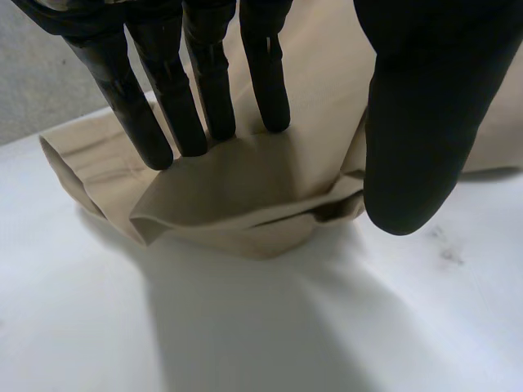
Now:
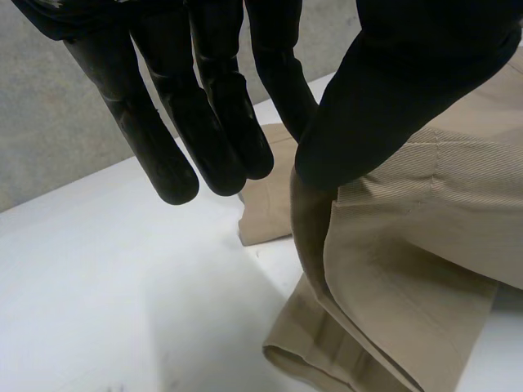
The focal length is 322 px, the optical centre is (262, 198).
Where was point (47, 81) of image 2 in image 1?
out of view
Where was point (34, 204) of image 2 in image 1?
out of view
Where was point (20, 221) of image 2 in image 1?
out of view
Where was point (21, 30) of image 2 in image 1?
out of view
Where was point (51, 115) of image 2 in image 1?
out of view
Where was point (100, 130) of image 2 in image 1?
[47, 83]
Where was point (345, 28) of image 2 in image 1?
out of view
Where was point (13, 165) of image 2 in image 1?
out of view
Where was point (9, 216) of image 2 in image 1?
out of view
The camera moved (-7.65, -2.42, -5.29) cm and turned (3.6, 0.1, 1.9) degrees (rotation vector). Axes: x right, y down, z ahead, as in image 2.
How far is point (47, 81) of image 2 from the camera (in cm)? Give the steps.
In image 1: out of view, so can't triangulate
Estimated depth ≈ 60.2 cm
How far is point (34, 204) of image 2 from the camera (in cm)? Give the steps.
In image 1: out of view, so can't triangulate
Estimated depth ≈ 61.5 cm
